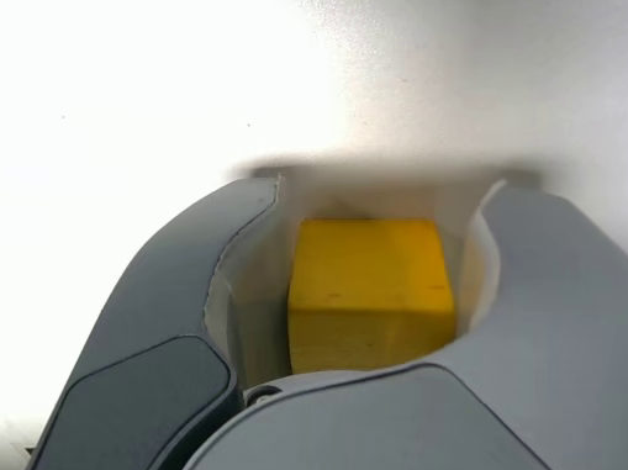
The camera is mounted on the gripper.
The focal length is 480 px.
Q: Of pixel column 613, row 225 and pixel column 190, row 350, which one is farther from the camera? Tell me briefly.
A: That's pixel column 613, row 225.
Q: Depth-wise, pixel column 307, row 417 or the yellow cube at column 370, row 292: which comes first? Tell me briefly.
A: That's pixel column 307, row 417.
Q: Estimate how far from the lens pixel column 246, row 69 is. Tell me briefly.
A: That's 12.3 cm.
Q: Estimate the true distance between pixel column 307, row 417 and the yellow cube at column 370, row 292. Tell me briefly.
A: Straight line: 6.2 cm.
